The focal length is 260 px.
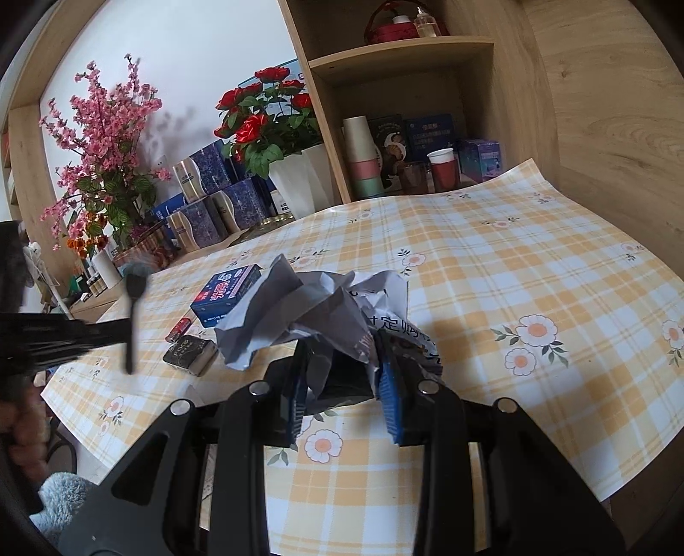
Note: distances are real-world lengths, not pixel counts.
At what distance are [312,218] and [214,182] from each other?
452mm

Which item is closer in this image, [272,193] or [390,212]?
[390,212]

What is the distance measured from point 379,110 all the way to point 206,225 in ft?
2.299

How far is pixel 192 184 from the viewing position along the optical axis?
780 millimetres

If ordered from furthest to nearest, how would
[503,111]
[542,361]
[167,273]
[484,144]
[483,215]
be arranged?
[167,273]
[484,144]
[503,111]
[483,215]
[542,361]

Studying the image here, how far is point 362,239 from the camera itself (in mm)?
431

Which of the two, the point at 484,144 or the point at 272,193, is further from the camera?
the point at 272,193

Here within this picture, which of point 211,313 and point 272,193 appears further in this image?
point 272,193

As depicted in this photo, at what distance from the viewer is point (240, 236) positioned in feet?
2.534

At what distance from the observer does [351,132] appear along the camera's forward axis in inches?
20.59

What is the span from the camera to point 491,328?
0.198 meters

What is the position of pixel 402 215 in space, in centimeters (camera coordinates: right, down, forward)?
(11.2, -11.6, 46.8)

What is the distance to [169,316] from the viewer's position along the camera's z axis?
1.307 feet

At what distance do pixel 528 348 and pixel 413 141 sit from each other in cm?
72.6

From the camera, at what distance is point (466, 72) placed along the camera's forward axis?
0.514 m

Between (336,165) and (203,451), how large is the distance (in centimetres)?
55.3

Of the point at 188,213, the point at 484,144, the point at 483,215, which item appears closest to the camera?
the point at 483,215

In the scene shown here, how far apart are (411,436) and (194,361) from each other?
26.2 cm

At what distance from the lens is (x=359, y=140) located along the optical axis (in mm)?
532

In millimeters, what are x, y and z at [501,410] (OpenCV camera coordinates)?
(47, 39, 60)

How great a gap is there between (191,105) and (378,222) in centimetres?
94.9

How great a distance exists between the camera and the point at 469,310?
225mm

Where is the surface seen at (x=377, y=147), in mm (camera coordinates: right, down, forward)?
(99, -364, 669)
